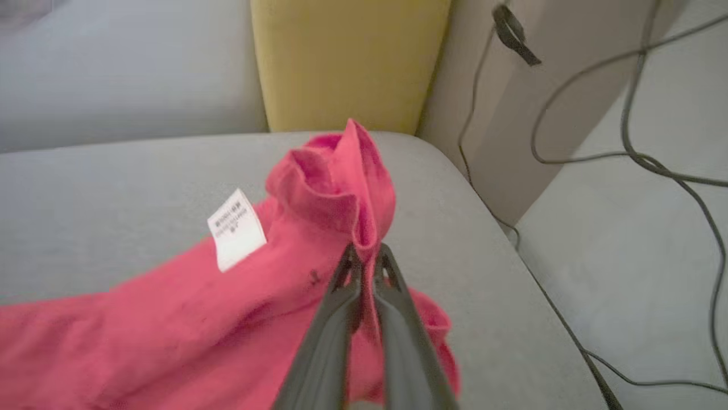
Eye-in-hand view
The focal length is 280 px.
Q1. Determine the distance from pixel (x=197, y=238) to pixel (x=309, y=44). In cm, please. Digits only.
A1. 32.9

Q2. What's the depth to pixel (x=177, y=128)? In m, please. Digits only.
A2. 0.518

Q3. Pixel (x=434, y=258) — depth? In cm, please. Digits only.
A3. 30.6

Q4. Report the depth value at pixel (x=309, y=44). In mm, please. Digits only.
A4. 419

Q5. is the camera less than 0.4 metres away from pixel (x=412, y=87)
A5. No.

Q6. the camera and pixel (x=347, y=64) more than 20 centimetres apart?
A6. Yes.

